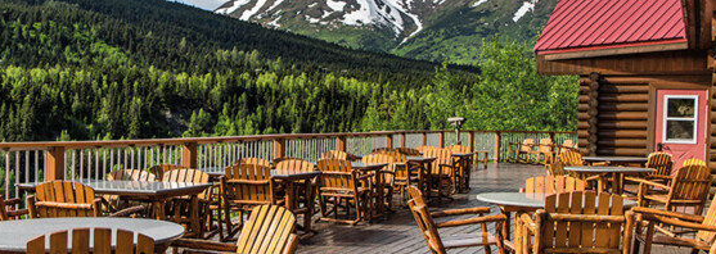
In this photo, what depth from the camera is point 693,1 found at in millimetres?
7881

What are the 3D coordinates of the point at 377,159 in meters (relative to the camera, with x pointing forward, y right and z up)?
(10.31, 0.23, -0.42)

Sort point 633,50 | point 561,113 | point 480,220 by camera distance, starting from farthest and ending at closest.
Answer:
point 561,113
point 633,50
point 480,220

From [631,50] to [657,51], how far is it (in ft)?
1.33

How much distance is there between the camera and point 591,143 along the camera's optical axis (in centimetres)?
1451

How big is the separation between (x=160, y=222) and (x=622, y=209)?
8.16 feet

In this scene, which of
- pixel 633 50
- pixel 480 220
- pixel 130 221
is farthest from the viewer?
pixel 633 50

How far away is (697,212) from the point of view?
27.7 feet

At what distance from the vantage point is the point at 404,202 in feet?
36.3

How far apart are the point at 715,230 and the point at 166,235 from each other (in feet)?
10.8

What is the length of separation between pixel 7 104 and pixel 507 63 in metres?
53.1

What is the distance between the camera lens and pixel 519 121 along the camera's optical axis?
40.9 meters

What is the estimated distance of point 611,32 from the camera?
1370 centimetres

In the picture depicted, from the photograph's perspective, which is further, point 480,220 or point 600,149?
point 600,149

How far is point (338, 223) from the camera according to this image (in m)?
8.80

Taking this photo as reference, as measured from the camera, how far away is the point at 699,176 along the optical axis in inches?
310

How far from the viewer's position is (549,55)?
1431 cm

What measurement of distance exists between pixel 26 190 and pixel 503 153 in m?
20.0

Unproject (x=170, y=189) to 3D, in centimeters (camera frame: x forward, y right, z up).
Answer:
(563, -132, -44)

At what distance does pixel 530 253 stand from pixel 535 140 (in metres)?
19.2

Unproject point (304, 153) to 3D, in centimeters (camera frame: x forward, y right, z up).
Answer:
(1228, -82, -40)

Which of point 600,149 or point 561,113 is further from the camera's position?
point 561,113

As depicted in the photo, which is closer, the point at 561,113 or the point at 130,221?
the point at 130,221
